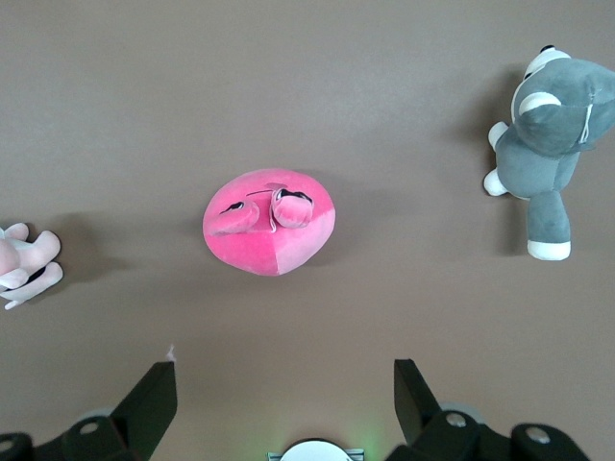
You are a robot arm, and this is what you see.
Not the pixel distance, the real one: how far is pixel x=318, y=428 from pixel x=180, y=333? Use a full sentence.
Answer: The actual distance between pixel x=318, y=428 and pixel x=180, y=333 is close to 0.311 metres.
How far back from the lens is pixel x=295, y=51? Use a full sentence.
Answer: The image puts pixel x=295, y=51 at a depth of 0.556 metres.
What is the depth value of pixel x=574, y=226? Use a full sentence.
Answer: Relative to the camera, pixel x=574, y=226 sits at a depth of 0.599 metres.
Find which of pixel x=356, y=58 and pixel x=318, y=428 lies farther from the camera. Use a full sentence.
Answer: Between pixel x=356, y=58 and pixel x=318, y=428, the greater distance from the camera belongs to pixel x=318, y=428.
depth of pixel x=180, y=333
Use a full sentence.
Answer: The depth of pixel x=180, y=333 is 0.657 metres.
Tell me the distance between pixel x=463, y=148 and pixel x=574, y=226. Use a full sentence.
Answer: The segment joining pixel x=463, y=148 and pixel x=574, y=226 has a length of 0.226 metres.
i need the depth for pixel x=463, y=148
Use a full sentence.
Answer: From the viewpoint of this photo, pixel x=463, y=148 is 0.579 metres away.
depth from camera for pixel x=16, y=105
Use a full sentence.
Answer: From the viewpoint of this photo, pixel x=16, y=105 is 0.582 metres away.
